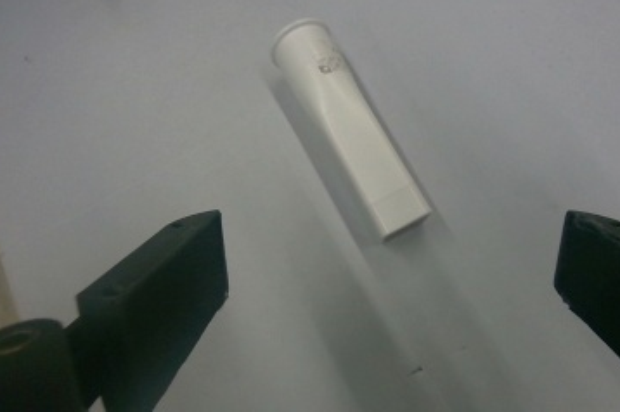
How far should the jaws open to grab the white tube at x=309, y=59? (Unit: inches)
About 0.8 inches across.
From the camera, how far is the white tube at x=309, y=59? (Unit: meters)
I'd estimate 0.150 meters.
